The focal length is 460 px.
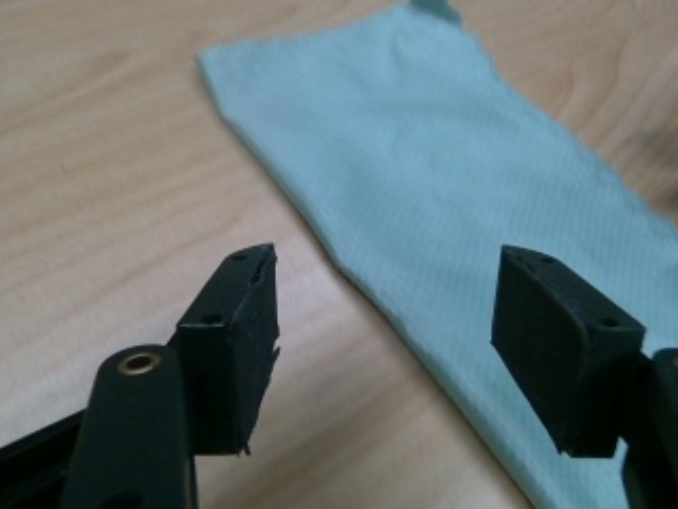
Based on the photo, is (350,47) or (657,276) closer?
(657,276)

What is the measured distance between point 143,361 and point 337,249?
0.092 metres

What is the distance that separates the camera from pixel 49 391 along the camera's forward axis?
0.390ft

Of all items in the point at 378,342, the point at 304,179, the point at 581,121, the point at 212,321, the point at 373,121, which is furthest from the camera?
the point at 581,121

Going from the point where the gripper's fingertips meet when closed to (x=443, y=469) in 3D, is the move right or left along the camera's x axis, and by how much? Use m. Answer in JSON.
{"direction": "right", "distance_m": 0.018}

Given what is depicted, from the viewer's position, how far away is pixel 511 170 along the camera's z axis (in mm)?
184

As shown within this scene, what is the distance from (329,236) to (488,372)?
0.066 m

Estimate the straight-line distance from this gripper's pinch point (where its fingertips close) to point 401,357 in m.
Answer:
0.035

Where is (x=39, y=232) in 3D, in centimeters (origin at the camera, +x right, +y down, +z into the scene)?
(-9.3, -0.7, 14.2)

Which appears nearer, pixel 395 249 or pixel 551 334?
pixel 551 334

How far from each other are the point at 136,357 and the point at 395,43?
198 mm

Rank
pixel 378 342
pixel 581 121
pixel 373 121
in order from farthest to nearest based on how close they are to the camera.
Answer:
1. pixel 581 121
2. pixel 373 121
3. pixel 378 342

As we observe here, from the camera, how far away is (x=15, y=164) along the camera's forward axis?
153 millimetres

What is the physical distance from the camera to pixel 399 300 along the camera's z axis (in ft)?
0.478

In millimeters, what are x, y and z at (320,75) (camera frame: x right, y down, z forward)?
(-8, -77, 199)

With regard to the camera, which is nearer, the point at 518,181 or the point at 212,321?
the point at 212,321

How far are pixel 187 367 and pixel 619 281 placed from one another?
6.08 inches

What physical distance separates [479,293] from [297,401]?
0.069m

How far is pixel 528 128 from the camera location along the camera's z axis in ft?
0.654

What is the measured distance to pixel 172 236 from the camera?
0.148 m

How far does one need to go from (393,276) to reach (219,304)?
8.4 centimetres

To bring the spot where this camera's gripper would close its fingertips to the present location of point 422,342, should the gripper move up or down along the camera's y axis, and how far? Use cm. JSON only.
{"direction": "down", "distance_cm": 1.9}

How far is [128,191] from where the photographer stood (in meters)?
0.154

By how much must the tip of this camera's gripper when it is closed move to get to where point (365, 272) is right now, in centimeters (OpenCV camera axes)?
(-0.2, -0.2, 3.6)

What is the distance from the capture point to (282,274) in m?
0.147

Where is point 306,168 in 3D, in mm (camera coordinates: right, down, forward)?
(-12, -32, 170)

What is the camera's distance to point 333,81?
198 mm
